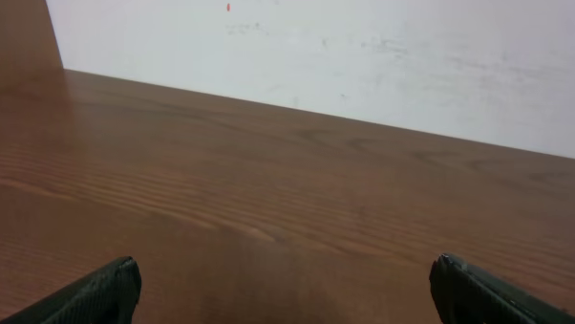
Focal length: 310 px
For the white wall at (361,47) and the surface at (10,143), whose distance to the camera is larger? The white wall at (361,47).
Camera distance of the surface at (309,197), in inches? ~15.5 inches.
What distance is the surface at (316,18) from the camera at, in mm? ~521 millimeters.
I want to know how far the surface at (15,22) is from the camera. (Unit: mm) ~538 millimeters.
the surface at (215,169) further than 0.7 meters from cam No.
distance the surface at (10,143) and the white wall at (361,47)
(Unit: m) ~0.542 meters.
